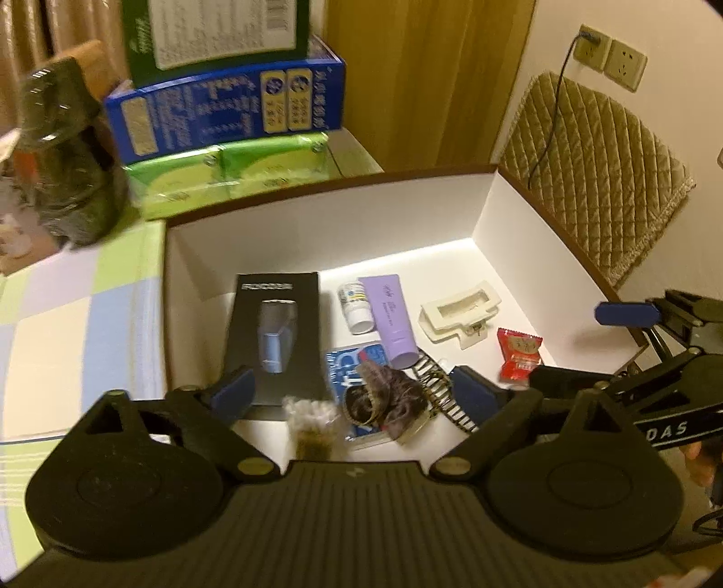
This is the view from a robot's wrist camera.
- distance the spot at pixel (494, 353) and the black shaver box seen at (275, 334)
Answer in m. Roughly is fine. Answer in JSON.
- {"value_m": 0.22}
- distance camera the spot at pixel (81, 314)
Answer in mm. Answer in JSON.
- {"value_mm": 305}
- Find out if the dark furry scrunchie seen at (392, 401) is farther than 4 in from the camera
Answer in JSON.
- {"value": true}
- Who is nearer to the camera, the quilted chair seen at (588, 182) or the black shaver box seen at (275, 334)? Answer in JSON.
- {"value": "black shaver box"}
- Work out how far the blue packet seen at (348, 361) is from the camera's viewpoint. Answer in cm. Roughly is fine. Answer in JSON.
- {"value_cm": 27}
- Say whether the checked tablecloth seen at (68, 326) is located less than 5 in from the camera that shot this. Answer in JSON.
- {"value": false}
